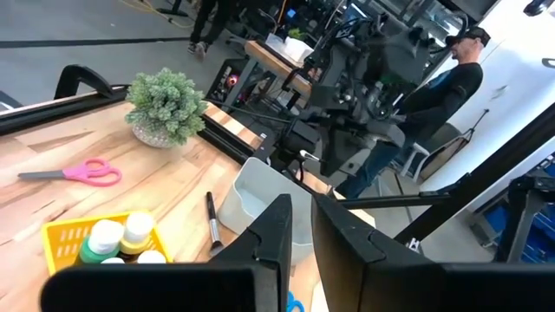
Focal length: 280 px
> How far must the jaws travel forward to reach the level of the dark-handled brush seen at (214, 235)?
29.7 cm
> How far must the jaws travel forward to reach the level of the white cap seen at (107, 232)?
13.0 cm
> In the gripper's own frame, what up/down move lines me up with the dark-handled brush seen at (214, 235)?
22.3 cm down
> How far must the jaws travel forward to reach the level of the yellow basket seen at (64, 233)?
15.7 cm
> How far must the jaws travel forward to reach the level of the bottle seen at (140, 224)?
15.8 cm
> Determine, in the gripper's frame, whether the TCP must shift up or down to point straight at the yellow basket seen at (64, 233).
Down
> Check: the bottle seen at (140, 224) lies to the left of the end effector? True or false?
True
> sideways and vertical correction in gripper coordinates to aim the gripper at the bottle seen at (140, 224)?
15.8 cm left, 11.1 cm down
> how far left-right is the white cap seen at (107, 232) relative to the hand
17.6 cm left
